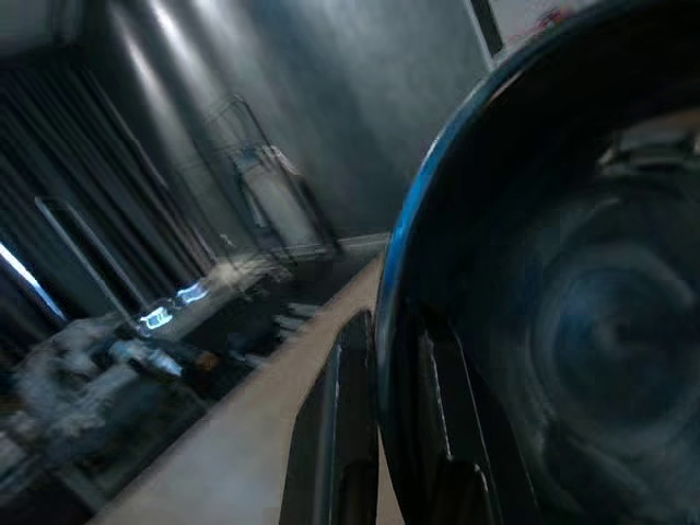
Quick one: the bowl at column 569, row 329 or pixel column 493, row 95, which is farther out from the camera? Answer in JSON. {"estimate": "bowl at column 569, row 329"}
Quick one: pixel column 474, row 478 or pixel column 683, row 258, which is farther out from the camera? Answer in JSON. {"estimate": "pixel column 683, row 258"}
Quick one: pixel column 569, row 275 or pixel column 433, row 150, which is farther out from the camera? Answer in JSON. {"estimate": "pixel column 569, row 275"}
